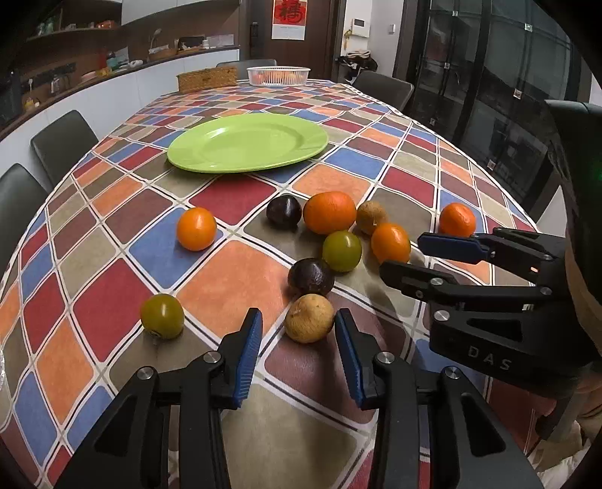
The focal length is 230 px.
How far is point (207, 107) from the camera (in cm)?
46.9
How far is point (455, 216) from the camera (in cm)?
17.5
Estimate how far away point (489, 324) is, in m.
0.07
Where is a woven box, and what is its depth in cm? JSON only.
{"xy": [207, 79], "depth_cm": 68.1}
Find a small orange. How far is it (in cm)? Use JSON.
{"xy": [390, 243], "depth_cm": 15.1}
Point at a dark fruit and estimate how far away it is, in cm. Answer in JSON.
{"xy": [310, 277], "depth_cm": 13.4}
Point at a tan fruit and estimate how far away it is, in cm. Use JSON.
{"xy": [309, 318], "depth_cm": 11.3}
